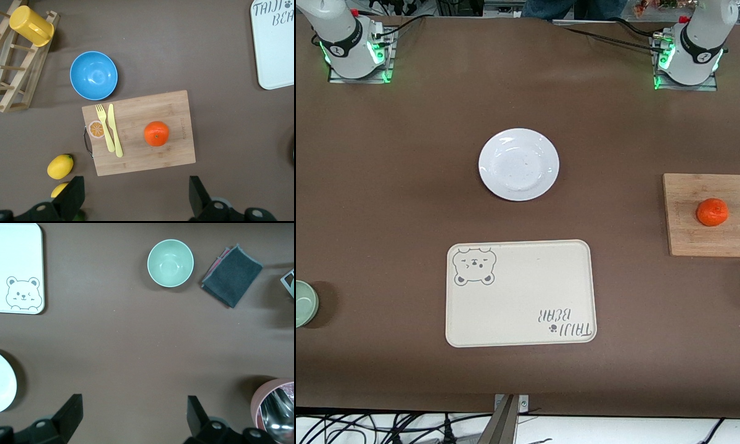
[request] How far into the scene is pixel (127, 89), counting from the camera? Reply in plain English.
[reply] 55.3 centimetres.
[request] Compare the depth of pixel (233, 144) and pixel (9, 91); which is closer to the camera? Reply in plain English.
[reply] Pixel (9, 91).
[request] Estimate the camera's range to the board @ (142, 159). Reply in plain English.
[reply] It's roughly 57.7 centimetres from the lens.
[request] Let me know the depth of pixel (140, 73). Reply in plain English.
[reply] I'd say 54.4 centimetres.
